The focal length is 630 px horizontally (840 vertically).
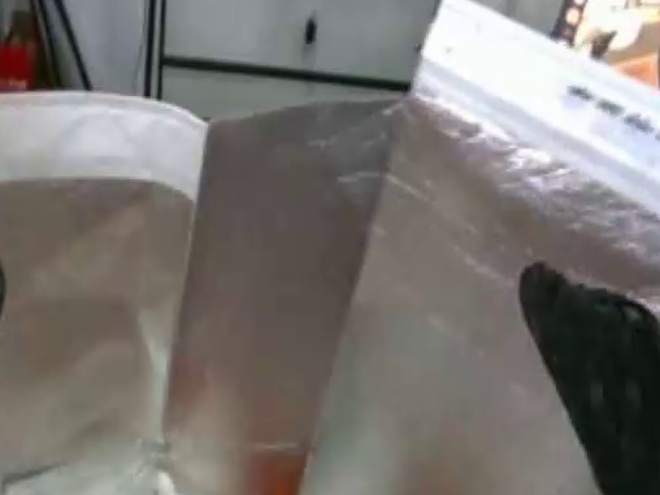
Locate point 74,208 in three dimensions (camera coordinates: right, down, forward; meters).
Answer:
(-0.114, -0.014, 0.271)

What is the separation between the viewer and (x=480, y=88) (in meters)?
0.299

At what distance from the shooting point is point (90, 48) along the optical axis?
9.062ft

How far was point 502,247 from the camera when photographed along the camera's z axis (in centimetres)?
30.7

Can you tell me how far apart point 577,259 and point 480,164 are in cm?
5.1

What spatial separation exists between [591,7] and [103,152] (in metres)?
1.107

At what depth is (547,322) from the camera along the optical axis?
0.411ft

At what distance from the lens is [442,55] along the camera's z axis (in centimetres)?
30.6

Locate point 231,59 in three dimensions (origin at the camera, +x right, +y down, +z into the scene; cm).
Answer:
(-46.9, -67.3, 300.8)

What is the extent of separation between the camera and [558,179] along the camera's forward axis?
0.287 metres

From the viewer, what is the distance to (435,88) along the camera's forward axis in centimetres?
31.1

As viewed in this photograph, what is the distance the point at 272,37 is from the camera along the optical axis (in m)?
3.028

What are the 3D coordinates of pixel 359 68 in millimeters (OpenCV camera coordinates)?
(132, -664, 3234)

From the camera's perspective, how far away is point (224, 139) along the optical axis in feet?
0.970
